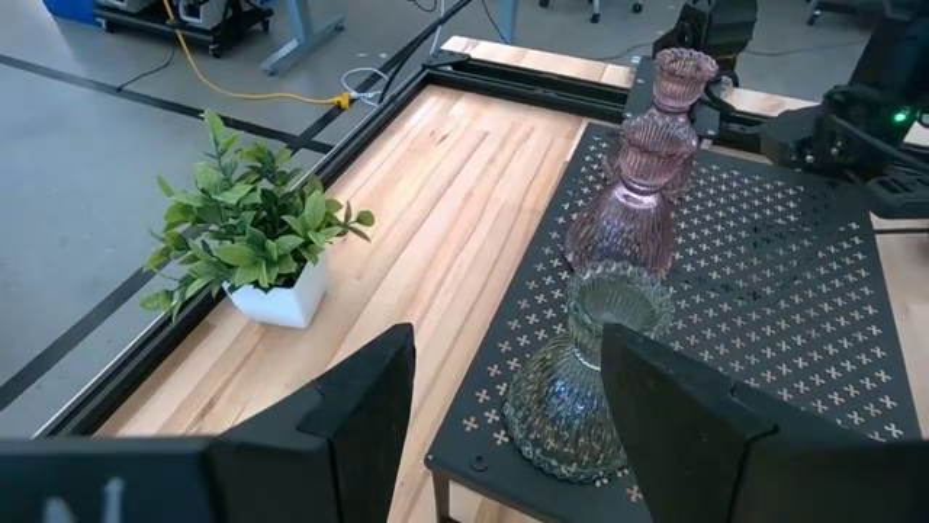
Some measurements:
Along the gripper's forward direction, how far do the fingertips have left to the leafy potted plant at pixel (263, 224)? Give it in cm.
24.4
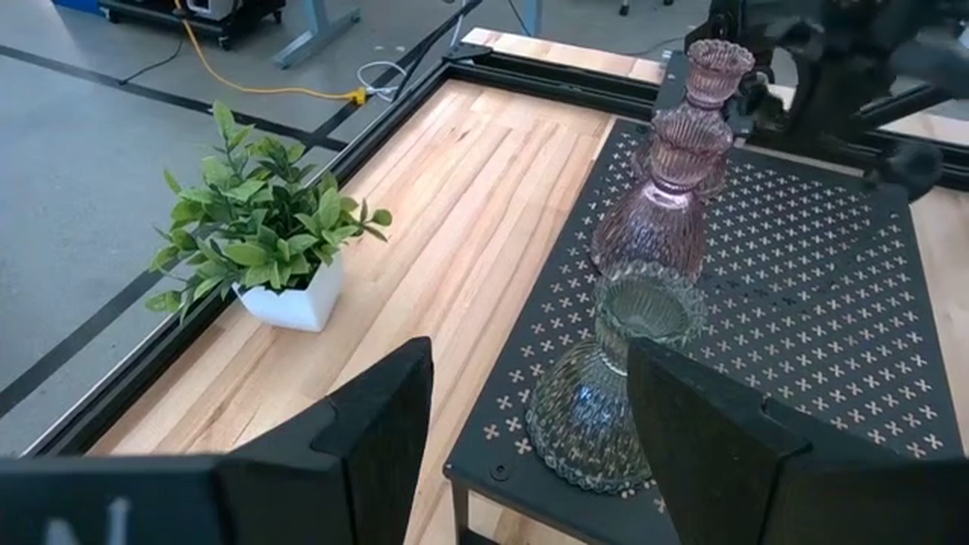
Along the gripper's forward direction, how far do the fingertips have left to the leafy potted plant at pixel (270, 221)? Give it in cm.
24.6
